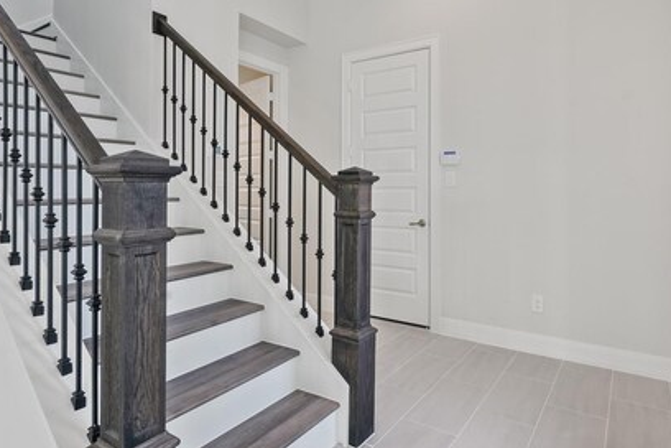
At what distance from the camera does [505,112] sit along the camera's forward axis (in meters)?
3.37

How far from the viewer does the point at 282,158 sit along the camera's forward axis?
4.73 metres

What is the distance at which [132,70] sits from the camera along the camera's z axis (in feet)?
10.0

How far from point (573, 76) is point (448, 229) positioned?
143cm

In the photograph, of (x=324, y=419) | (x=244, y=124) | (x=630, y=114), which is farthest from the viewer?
(x=244, y=124)

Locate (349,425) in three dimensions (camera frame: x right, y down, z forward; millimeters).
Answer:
(67, 909, 2225)

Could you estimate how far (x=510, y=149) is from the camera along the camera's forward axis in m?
3.37

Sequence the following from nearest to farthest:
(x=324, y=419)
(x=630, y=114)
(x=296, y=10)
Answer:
(x=324, y=419)
(x=630, y=114)
(x=296, y=10)

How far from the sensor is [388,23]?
388cm

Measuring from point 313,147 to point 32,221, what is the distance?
2583 mm

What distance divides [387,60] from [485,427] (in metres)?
2.87

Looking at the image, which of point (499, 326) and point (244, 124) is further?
point (244, 124)

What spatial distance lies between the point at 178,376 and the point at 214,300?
515 millimetres

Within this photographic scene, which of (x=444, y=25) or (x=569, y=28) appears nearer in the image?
(x=569, y=28)

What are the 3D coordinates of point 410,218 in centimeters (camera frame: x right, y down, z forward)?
(63, -6, 391)

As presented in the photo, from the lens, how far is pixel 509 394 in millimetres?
2757

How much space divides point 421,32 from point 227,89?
1.86 metres

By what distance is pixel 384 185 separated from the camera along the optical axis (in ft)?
13.2

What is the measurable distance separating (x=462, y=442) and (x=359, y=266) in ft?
3.17

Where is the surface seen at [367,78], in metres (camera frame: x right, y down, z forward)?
(0.29, -1.31, 4.04)

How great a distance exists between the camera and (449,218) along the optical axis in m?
3.70

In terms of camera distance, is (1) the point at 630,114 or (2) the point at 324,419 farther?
(1) the point at 630,114

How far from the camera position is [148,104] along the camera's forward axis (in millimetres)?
2979
